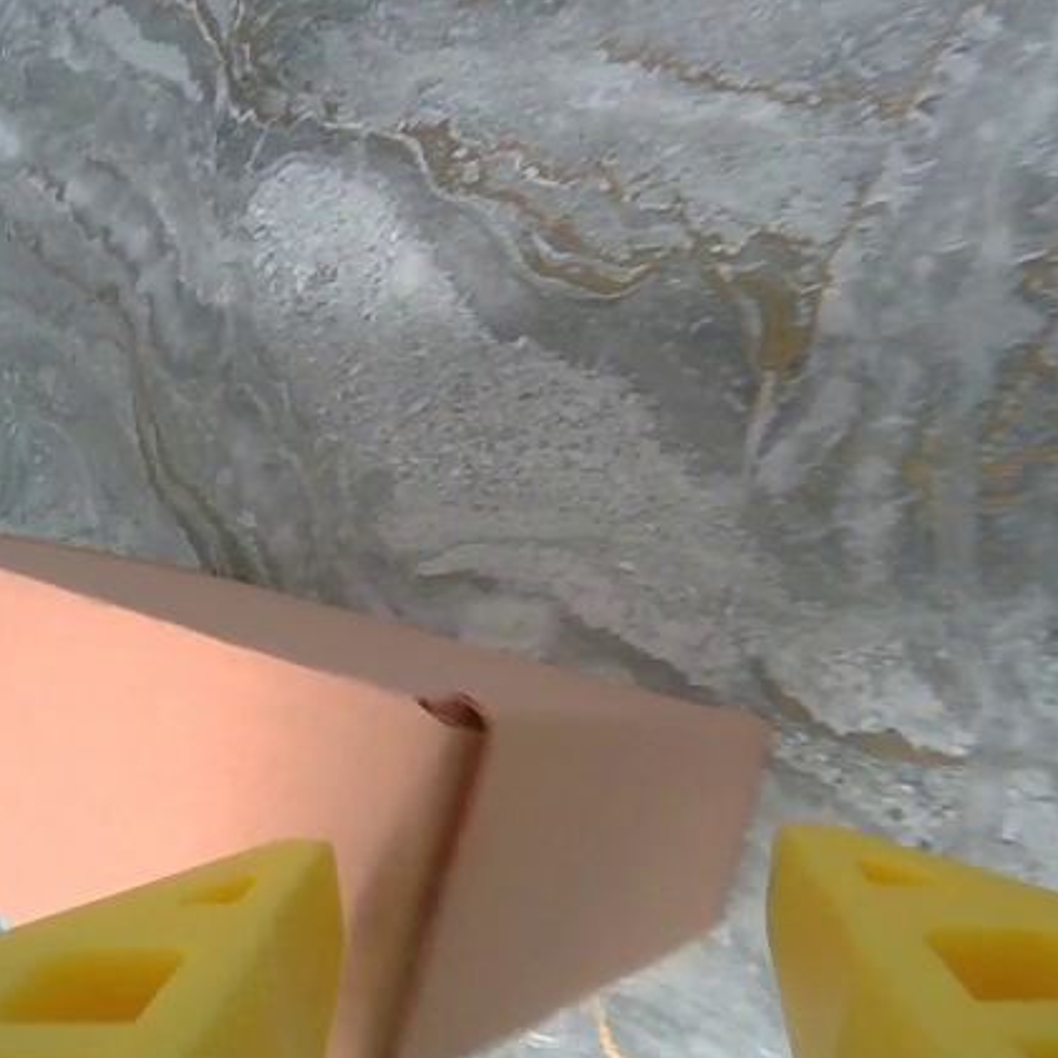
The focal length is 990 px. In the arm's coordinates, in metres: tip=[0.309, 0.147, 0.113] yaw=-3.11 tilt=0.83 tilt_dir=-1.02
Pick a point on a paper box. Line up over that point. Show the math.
Paper box: at (66, 724)
Where the gripper would land: (812, 817)
Gap right in the picture ≈ -0.066 m
Gap up in the picture ≈ 0.016 m
Picture right, in the arm's axes = (cos(yaw), sin(yaw)) = (cos(-3.11), sin(-3.11)) = (-1.000, -0.032)
Picture up, in the arm's axes = (-sin(yaw), cos(yaw)) = (0.032, -1.000)
Move = gap right × picture right + gap up × picture up = -0.066 × (-1.000, -0.032) + 0.016 × (0.032, -1.000) = (0.067, -0.014) m
New position = tip + move = (0.309, 0.147) + (0.067, -0.014) = (0.376, 0.133) m
Distance to move = √(0.067² + (-0.014)²) = 0.068 m
Already lined up (within 0.02 m)? 0.068 ≥ 0.02, so no
